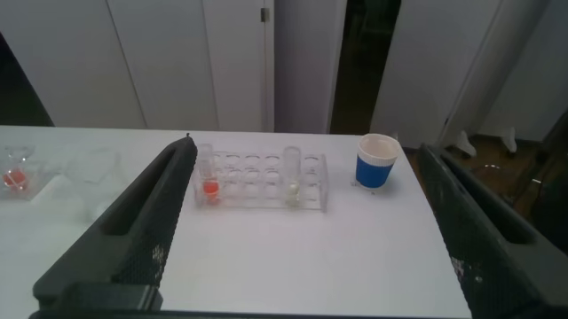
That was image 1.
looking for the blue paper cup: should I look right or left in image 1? Right.
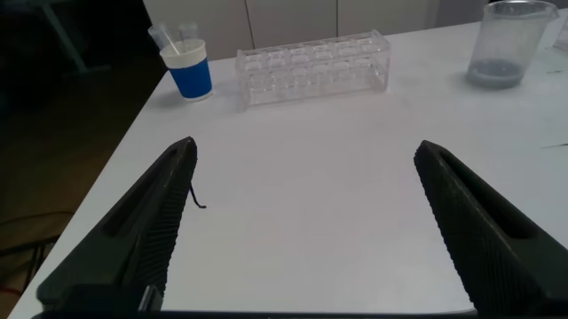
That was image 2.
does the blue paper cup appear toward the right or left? Left.
